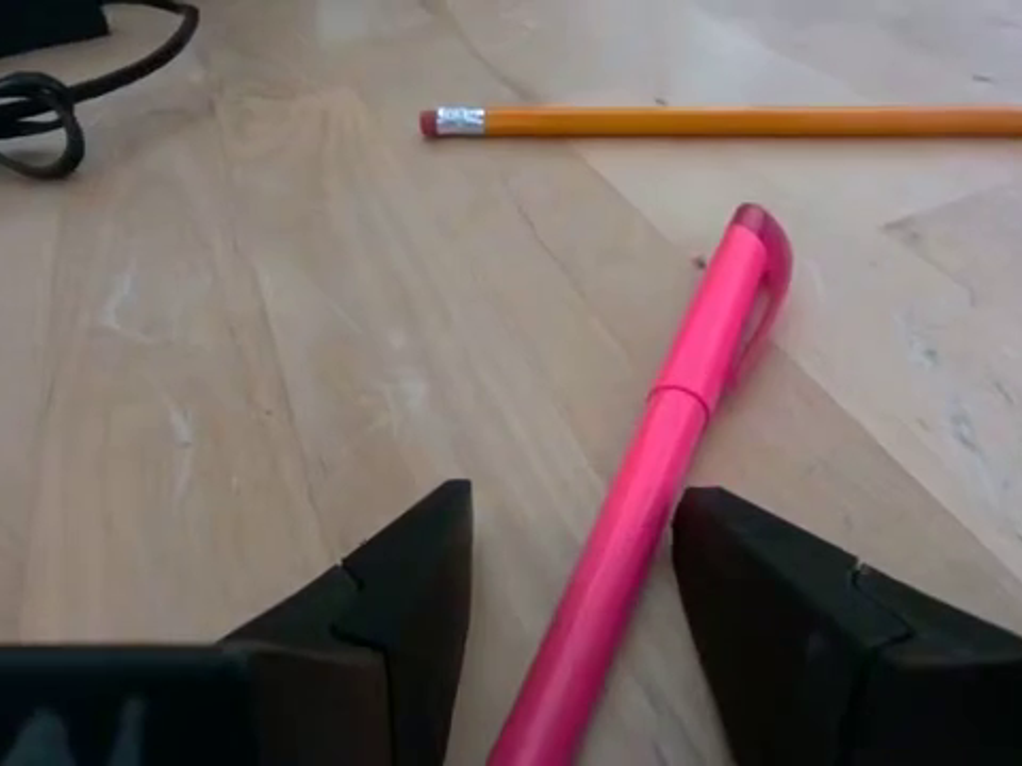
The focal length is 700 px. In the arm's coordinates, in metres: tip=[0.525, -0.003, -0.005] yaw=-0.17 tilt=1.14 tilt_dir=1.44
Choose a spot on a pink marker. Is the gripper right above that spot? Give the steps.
Pink marker: pixel (676, 405)
Spot straight below the gripper: (573, 502)
Gap right in the image ≈ 0.017 m
Gap up in the image ≈ 0.012 m
Image right, in the arm's axes = (cos(yaw), sin(yaw)) = (cos(-0.17), sin(-0.17)) = (0.986, -0.169)
Image up, in the arm's axes = (-sin(yaw), cos(yaw)) = (0.169, 0.986)
Move = gap right × image right + gap up × image up = 0.017 × (0.986, -0.169) + 0.012 × (0.169, 0.986) = (0.019, 0.009) m
Goal = tip + move = (0.525, -0.003) + (0.019, 0.009) = (0.544, 0.006) m
Distance to move = √(0.019² + 0.009²) = 0.021 m
Lined up (within 0.02 m)? 0.021 ≥ 0.02, so no
